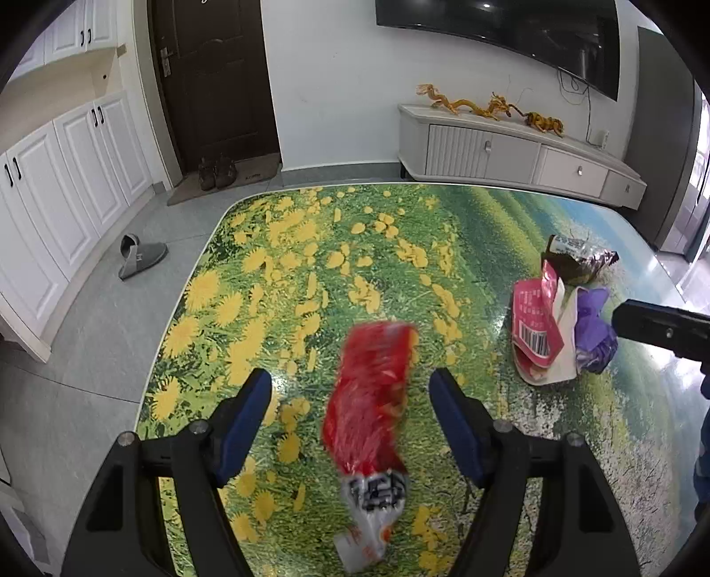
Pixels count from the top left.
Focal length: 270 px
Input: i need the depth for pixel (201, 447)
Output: 0.062 meters
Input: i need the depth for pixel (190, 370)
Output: 0.146 meters
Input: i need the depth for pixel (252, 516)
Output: 0.092 meters
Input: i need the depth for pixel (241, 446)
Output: 0.075 meters
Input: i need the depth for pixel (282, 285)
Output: 0.190 meters
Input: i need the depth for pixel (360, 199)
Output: 0.263 meters
